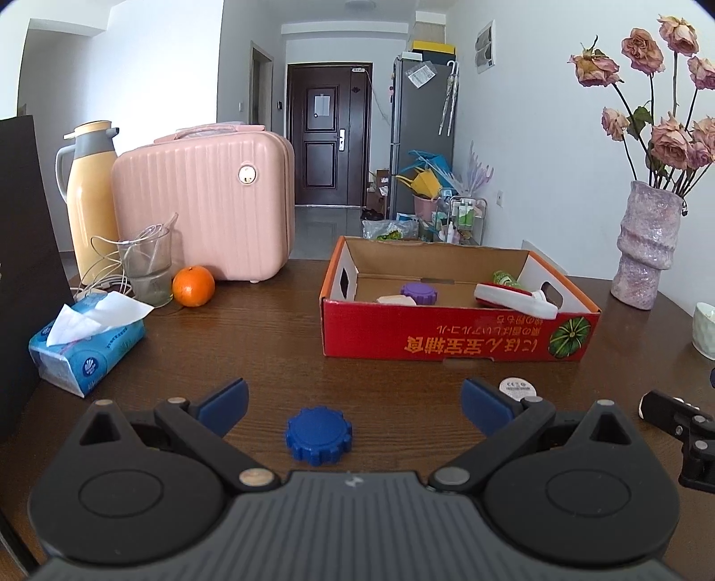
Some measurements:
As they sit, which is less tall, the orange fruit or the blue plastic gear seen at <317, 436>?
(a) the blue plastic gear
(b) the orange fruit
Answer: (a)
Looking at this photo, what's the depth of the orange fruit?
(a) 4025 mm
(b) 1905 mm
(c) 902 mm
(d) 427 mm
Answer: (d)
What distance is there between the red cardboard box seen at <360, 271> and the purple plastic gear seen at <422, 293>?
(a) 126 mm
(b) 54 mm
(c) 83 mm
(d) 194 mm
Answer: (a)
